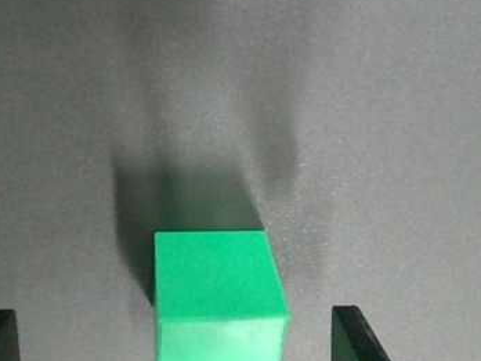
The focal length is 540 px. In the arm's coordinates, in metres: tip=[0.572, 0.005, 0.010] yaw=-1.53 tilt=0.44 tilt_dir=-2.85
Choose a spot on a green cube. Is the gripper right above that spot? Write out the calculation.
Green cube: pixel (223, 313)
Spot straight below the gripper: (176, 342)
Error right in the picture ≈ 0.012 m
Error up in the picture ≈ 0.027 m
Picture right, in the arm's axes = (cos(yaw), sin(yaw)) = (cos(-1.53), sin(-1.53)) = (0.041, -0.999)
Picture up, in the arm's axes = (-sin(yaw), cos(yaw)) = (0.999, 0.041)
Move = error right · picture right + error up · picture up = 0.012 · (0.041, -0.999) + 0.027 · (0.999, 0.041) = (0.027, -0.011) m
New position = tip + move = (0.572, 0.005) + (0.027, -0.011) = (0.599, -0.006) m
Distance to move = √(0.027² + (-0.011)²) = 0.029 m
Lined up (within 0.02 m)? 0.029 ≥ 0.02, so no
